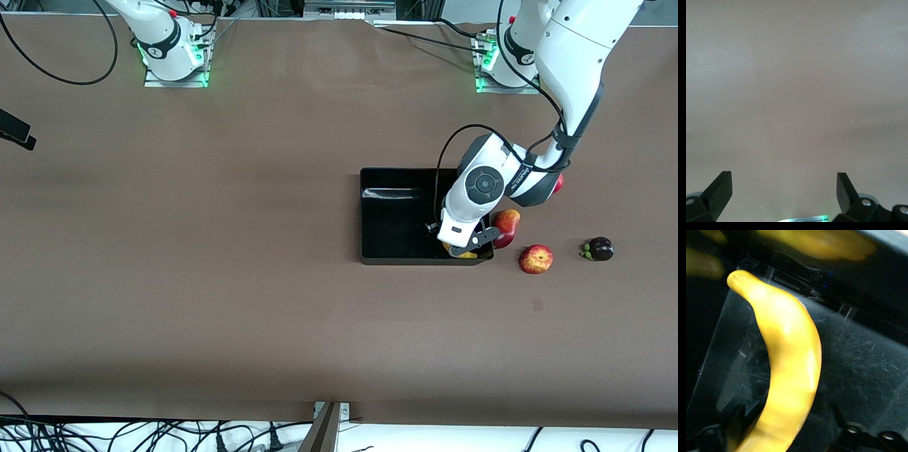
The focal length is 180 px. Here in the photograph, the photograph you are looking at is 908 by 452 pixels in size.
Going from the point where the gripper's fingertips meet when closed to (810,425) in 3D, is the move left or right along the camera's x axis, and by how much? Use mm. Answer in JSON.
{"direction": "right", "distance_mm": 21}

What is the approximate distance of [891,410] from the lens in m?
0.157

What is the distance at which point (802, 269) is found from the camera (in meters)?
0.114

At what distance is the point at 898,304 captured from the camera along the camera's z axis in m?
0.098

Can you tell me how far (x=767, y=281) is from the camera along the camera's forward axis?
0.466 feet

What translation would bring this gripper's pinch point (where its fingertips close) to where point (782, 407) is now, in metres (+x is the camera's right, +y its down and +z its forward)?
(-0.001, -0.021, -0.048)

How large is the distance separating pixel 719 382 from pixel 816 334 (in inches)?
4.16

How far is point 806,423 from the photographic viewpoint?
165 millimetres

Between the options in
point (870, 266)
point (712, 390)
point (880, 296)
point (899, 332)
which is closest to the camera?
point (870, 266)

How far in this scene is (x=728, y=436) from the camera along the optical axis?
118 millimetres

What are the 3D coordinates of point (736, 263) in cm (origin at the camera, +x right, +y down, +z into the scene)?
(-4.6, -6.0, 13.8)

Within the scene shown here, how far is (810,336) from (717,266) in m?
0.077

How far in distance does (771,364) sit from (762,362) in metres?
0.041

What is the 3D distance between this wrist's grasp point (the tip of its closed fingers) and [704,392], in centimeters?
7.9

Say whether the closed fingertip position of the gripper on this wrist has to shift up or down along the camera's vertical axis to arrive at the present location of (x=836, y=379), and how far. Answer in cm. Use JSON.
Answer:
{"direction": "up", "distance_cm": 3.1}

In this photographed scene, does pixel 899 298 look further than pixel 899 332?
No

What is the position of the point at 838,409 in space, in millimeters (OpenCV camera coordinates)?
(32, 54, 138)

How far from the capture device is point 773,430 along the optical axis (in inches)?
4.71

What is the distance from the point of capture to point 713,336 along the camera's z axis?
15.4cm

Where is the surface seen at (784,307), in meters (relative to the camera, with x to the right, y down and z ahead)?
(-0.008, -0.020, 0.107)

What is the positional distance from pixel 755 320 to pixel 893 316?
0.105 metres

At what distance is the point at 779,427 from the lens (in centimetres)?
11.8

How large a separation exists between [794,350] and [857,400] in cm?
8.8

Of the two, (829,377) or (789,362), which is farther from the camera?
(829,377)

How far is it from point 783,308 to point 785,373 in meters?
0.040

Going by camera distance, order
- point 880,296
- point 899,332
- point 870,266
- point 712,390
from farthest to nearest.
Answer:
point 712,390, point 899,332, point 880,296, point 870,266
